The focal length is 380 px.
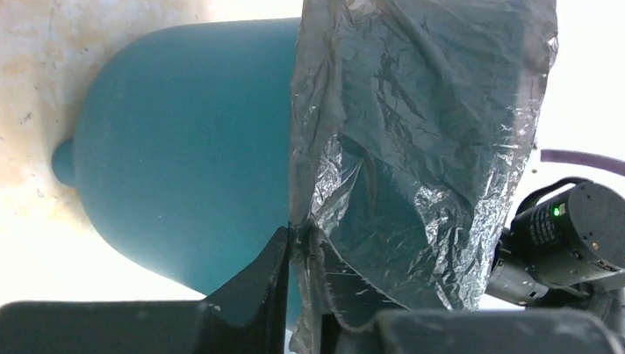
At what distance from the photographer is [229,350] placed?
45 mm

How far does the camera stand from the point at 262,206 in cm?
18.1

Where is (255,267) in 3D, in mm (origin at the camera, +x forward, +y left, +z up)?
(102, 15, -25)

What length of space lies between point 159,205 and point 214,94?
70 millimetres

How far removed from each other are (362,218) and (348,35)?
0.218ft

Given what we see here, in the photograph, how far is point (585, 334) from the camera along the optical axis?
0.107ft

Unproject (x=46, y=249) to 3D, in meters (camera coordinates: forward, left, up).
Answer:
(0.263, 0.192, -0.053)

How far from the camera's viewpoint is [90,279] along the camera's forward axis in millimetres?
302

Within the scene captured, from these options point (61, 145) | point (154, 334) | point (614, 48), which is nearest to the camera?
point (154, 334)

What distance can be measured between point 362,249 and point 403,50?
2.91 inches

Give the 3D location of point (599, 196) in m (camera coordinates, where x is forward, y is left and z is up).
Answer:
(0.239, -0.178, -0.012)

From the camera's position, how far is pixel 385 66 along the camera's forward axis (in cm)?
13.9

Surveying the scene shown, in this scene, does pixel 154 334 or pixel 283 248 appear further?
pixel 283 248

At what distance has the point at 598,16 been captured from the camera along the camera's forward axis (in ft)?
2.13

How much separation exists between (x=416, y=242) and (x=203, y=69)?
0.15 meters

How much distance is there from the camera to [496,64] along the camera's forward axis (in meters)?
0.14

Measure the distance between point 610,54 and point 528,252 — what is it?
582 mm

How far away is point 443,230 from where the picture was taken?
0.14 m

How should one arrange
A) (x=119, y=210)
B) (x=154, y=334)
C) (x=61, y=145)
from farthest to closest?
(x=61, y=145) → (x=119, y=210) → (x=154, y=334)

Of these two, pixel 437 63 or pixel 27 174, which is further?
pixel 27 174

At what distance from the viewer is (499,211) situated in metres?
0.14

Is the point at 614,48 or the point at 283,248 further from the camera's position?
the point at 614,48

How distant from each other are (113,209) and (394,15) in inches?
7.86
